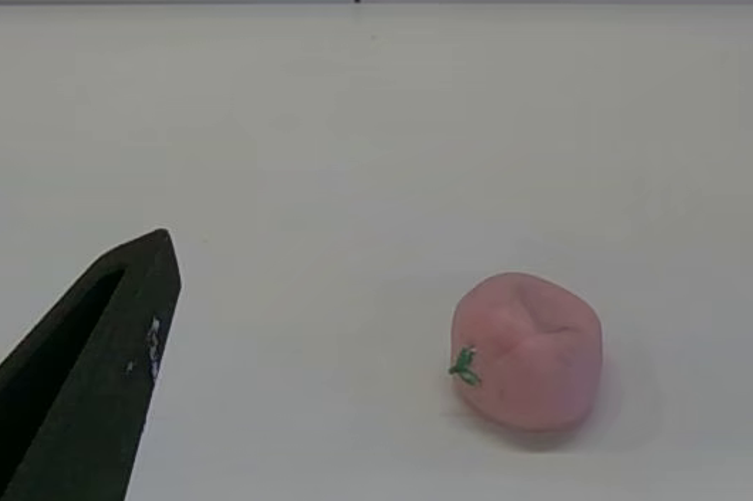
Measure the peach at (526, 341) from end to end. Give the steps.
True size ≈ 5.6 cm
Endpoints: (523, 429), (529, 274)
Size in pixels = √((529 - 523)² + (429 - 274)²) = 155 px
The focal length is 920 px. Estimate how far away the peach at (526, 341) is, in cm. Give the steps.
Depth = focal length · true size / size in pixels = 920 · 5.6 / 155 = 33.2 cm
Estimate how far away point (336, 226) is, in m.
0.441
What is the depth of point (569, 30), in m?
0.620
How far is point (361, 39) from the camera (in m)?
0.618
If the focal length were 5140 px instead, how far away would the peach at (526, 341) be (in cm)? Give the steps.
Depth = focal length · true size / size in pixels = 5140 · 5.6 / 155 = 185.7 cm
